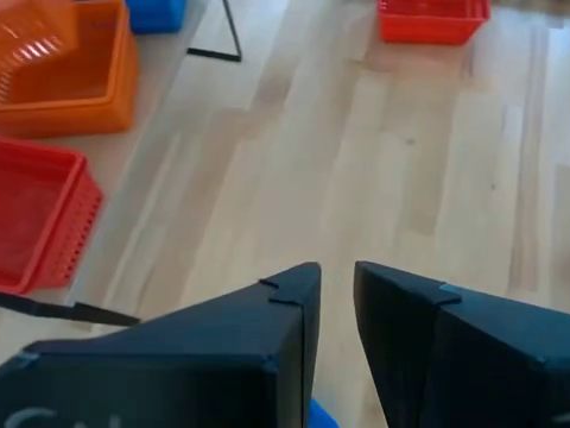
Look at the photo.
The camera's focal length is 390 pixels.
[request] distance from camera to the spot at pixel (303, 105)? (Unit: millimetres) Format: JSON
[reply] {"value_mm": 561}
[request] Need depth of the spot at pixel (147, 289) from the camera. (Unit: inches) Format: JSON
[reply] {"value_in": 19.0}
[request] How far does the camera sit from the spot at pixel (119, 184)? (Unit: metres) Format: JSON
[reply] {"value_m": 0.365}
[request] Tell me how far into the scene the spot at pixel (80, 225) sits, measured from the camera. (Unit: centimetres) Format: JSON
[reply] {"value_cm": 32.8}
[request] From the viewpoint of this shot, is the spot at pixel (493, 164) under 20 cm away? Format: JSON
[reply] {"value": false}
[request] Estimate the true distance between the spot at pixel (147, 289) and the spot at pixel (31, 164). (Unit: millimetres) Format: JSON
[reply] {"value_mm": 204}
